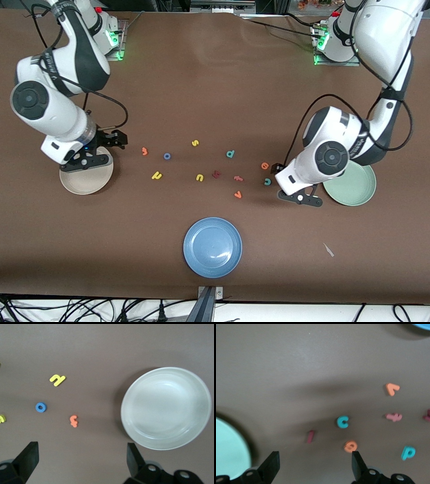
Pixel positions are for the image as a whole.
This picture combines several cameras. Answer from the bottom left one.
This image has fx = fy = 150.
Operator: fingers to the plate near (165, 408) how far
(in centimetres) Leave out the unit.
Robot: 27
